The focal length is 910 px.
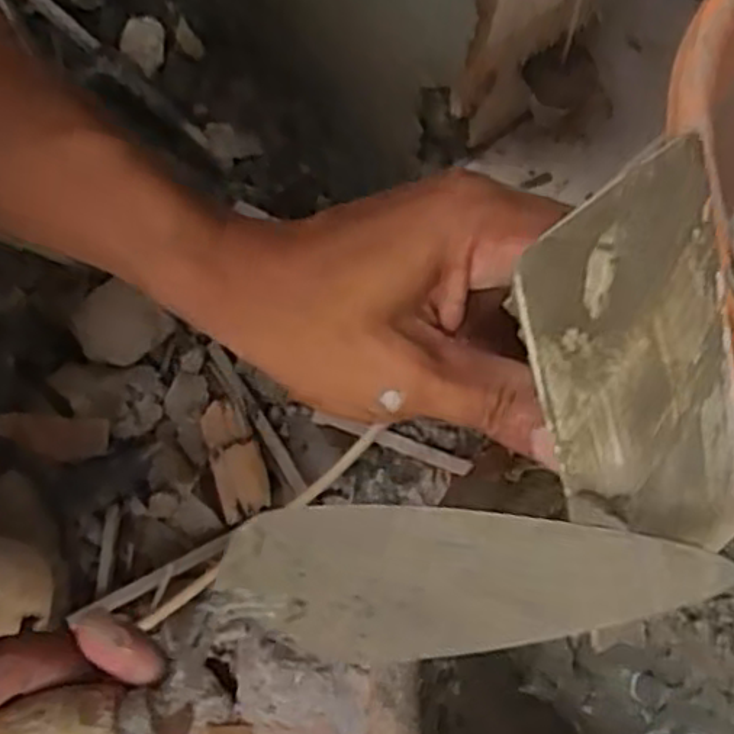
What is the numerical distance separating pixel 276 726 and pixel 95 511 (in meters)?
0.173

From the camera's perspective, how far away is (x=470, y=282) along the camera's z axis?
0.265 m

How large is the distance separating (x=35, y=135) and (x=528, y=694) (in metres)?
0.384

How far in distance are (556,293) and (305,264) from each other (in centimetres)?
8.4

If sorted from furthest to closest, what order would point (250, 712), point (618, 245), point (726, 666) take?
1. point (250, 712)
2. point (726, 666)
3. point (618, 245)

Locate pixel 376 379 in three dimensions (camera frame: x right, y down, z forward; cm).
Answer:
(0.3, 0.4, 26.3)

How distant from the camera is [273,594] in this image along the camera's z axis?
0.296m

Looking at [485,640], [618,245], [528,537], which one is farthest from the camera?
[485,640]

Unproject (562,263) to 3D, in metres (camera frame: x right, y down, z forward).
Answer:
(0.045, -0.024, 0.210)

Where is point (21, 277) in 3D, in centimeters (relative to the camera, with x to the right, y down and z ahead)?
(-23.5, -6.0, 62.5)

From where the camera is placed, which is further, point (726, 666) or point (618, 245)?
point (726, 666)

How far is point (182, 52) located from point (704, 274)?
540 millimetres

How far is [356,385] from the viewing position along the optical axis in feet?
0.875

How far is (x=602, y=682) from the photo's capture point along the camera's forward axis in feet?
1.697

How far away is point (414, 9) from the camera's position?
44.2 centimetres

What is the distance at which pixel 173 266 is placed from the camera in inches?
10.98

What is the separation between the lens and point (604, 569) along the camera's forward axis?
273 millimetres

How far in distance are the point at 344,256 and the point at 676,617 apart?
0.964 ft

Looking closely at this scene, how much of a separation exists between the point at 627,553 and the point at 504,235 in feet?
0.330

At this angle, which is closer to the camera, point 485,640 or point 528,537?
point 528,537

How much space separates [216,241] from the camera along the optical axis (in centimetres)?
27.8

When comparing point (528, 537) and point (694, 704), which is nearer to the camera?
point (528, 537)

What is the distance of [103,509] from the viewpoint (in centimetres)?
57.1
